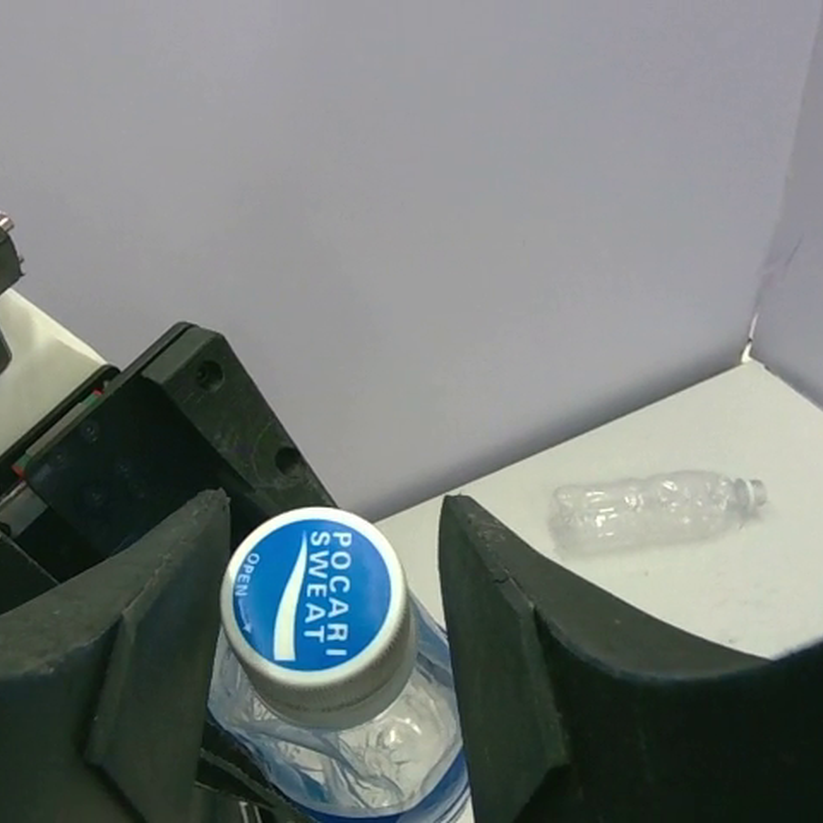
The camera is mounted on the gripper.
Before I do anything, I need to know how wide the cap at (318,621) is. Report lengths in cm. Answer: About 2.9cm across.
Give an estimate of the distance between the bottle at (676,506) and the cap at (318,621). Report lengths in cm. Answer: ~76.7cm
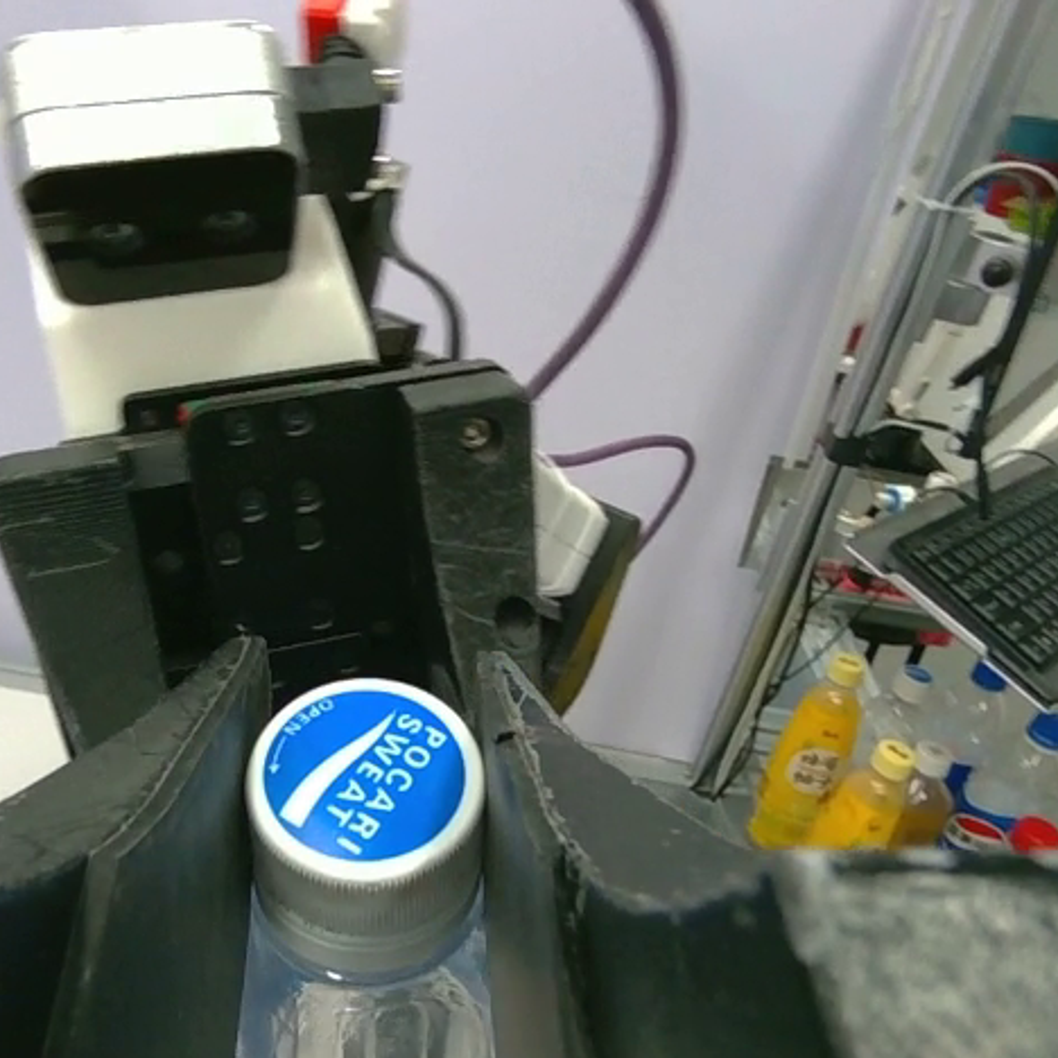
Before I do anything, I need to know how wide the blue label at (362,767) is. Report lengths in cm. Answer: About 2.4cm across.
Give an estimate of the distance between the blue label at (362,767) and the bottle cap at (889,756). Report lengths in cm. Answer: ~78.1cm
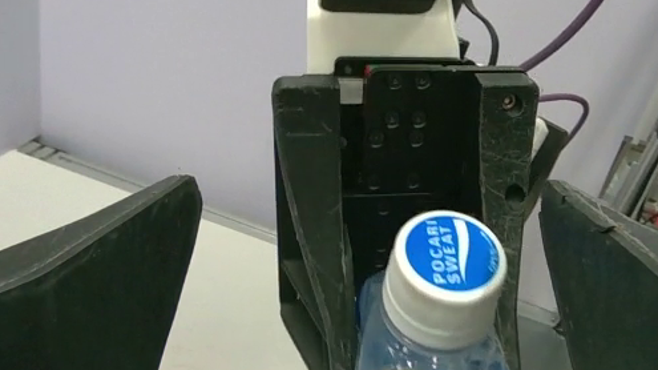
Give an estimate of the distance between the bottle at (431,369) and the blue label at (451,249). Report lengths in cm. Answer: ~3.2cm
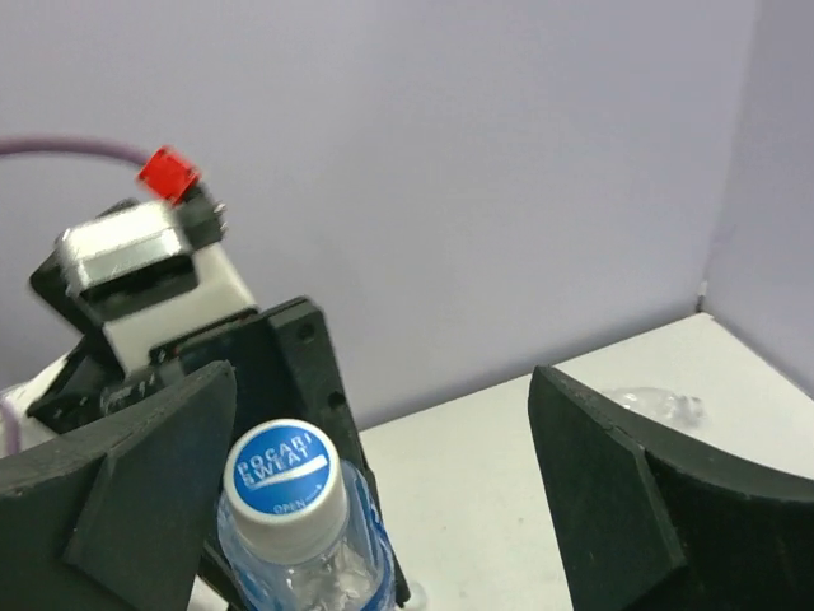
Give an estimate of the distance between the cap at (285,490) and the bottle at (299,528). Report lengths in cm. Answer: ~1.0cm
